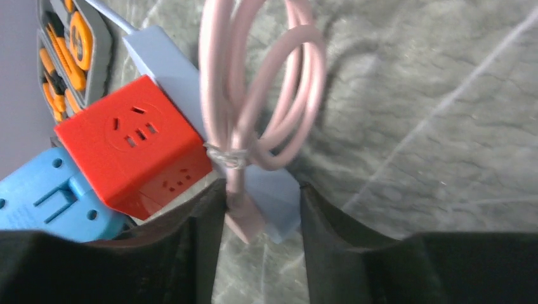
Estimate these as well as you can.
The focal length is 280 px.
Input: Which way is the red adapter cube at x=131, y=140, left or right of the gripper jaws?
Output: left
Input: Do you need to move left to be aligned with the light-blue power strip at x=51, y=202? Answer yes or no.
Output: yes
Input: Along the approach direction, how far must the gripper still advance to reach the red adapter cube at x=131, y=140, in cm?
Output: 3.0
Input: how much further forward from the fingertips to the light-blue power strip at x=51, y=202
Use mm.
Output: 5
